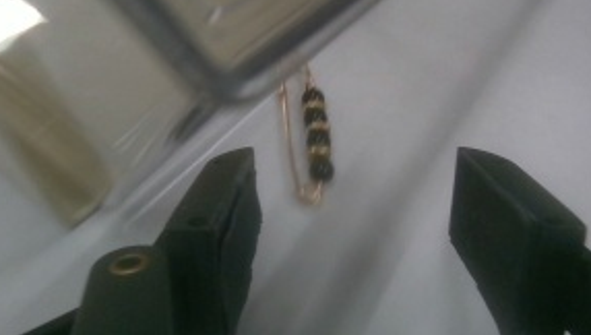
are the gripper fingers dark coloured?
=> yes, they're dark
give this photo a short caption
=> gripper near a small beaded wire piece
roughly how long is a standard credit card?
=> about 8.6 cm
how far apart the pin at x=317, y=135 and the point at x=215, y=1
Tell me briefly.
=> approx 7.5 cm
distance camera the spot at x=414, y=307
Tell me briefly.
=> Around 11.7 cm.
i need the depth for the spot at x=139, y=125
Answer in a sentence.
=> I'd say 13.6 cm.
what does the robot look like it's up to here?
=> it seems to be reaching for a small beaded wire item on a pale surface.
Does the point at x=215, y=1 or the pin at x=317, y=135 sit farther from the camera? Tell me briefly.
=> Looks like the point at x=215, y=1.
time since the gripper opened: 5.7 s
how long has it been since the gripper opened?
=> 5.7 s
